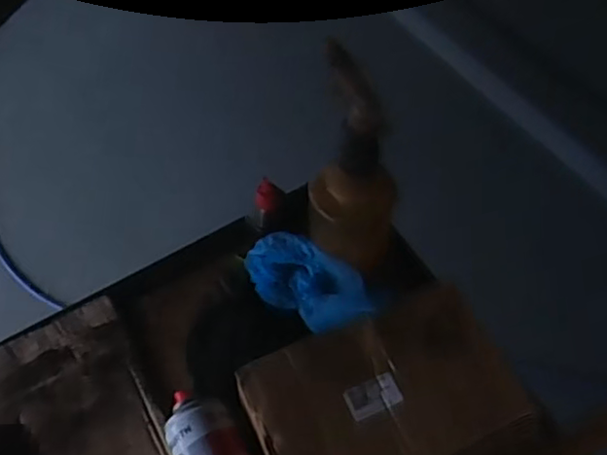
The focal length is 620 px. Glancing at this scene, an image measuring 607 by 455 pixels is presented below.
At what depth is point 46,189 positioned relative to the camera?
1852 millimetres

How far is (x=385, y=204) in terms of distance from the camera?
0.63m

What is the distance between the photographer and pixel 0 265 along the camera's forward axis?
1.71 meters

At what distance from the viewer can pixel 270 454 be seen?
558mm

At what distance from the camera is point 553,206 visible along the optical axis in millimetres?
983

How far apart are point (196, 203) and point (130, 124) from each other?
0.32 m

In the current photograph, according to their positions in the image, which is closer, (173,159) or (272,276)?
(272,276)

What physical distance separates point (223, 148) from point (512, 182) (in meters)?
0.86

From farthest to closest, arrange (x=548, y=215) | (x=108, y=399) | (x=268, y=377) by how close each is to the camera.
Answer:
(x=548, y=215) > (x=108, y=399) > (x=268, y=377)

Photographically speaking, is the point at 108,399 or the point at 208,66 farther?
the point at 208,66

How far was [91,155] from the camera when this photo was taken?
1.82 m

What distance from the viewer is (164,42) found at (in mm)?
1706

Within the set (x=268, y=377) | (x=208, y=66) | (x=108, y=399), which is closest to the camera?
(x=268, y=377)

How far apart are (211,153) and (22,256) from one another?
66.4 cm

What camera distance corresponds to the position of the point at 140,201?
69.79 inches

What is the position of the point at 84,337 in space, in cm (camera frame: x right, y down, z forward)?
(-24.1, 12.1, 68.6)

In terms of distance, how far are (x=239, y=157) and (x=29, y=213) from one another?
0.70 m

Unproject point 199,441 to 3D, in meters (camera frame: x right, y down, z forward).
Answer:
(-0.096, 0.199, 0.579)

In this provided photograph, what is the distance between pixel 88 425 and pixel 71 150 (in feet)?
4.42

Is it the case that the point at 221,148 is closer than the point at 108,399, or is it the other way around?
the point at 108,399

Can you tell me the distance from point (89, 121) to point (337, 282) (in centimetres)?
138.7

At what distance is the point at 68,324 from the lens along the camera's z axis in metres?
0.68

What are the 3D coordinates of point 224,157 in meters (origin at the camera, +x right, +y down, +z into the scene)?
(-0.213, -0.189, 1.673)
